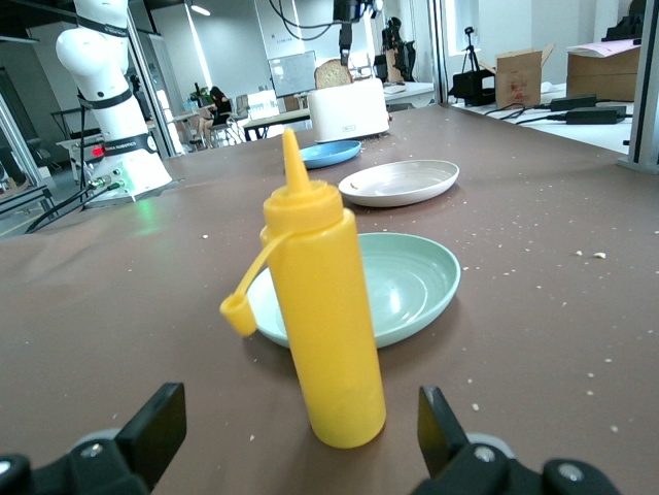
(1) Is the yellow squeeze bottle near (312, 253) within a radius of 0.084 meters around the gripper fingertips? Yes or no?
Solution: Yes.
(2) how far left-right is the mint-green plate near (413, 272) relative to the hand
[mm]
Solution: Right by 93 millimeters.
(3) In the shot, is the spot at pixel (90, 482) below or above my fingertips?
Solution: Below.
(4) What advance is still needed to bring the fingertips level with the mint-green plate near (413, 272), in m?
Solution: 0.23 meters.
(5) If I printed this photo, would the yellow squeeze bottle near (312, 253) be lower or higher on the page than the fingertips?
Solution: Higher.
